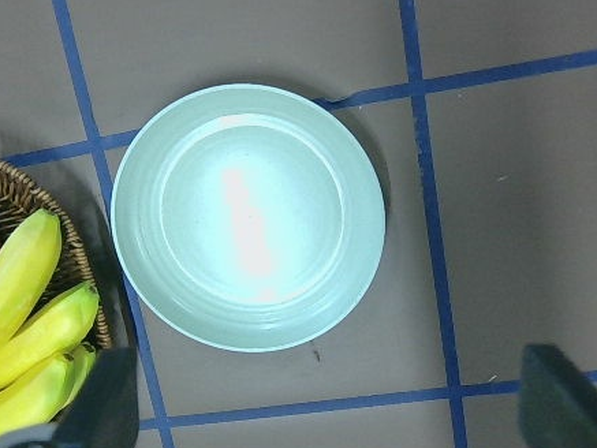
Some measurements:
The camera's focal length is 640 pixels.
**What's the spatial distance between point (x=447, y=354) and point (x=217, y=327)?
1) 6.9 inches 2) 19.8 inches 3) 13.9 inches 4) 9.8 inches**
1)

**What's the spatial distance between point (x=455, y=395) and point (x=93, y=253)?
1) 3.9 inches 2) 11.9 inches 3) 2.2 inches 4) 6.8 inches**
2)

**What's the spatial distance between point (x=394, y=191) and point (x=344, y=196)?
1) 0.8 inches 2) 1.5 inches**
2)

**Depth estimate for point (x=530, y=292), please.
1) 18.8 inches 2) 10.2 inches**
1)

**depth from camera for point (x=217, y=327)
1) 31.3 inches 2) 19.1 inches 3) 51.3 inches 4) 11.6 inches**
2)

**what is distance of point (x=394, y=191) to the camera
1) 33.1 inches 2) 18.2 inches 3) 10.0 inches 4) 60.2 inches**
2)

**Give the depth of point (x=93, y=253) relative to the camera.
1) 19.4 inches 2) 10.0 inches**
1)

